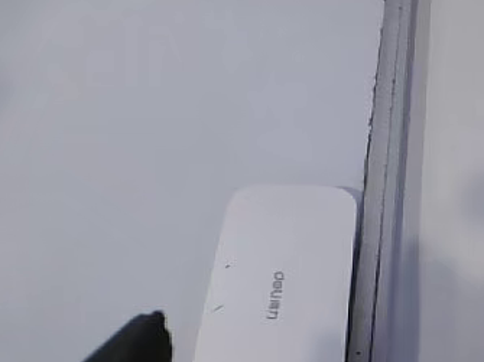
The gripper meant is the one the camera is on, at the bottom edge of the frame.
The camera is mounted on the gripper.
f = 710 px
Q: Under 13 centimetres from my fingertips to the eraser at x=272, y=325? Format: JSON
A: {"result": false}
